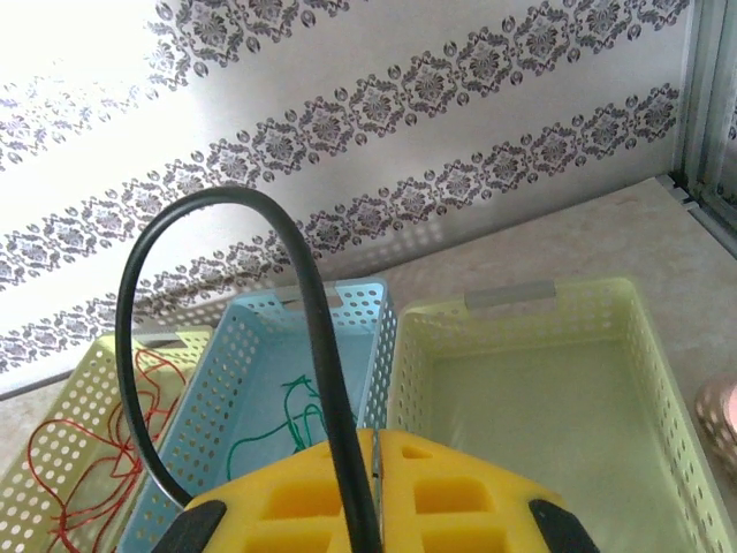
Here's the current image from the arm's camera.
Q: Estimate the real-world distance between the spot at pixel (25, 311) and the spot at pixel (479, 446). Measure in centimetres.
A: ~65.4 cm.
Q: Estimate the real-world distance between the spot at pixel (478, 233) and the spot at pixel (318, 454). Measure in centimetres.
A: ~56.8 cm.
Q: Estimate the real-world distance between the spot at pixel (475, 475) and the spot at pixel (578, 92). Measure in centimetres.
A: ~53.3 cm.
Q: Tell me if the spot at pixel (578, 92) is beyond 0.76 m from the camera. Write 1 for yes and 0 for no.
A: 0
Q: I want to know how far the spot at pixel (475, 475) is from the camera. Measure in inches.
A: ~2.8 in.
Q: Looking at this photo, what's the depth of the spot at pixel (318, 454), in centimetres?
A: ~7.8 cm.
